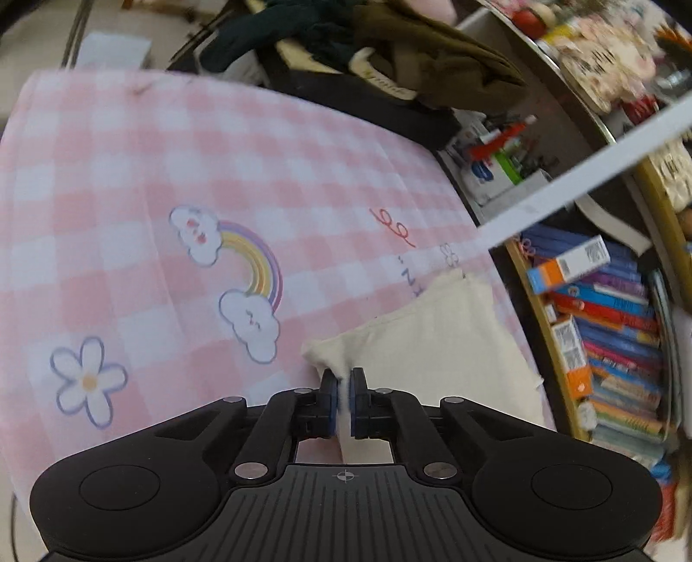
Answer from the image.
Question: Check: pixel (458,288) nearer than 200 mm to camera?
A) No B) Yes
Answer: A)

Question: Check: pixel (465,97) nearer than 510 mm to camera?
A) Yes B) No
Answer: A)

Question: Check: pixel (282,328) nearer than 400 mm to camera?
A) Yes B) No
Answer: A)

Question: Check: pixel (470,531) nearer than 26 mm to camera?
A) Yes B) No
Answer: B)

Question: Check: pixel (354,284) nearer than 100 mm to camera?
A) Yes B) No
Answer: B)

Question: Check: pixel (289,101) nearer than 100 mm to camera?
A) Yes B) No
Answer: B)

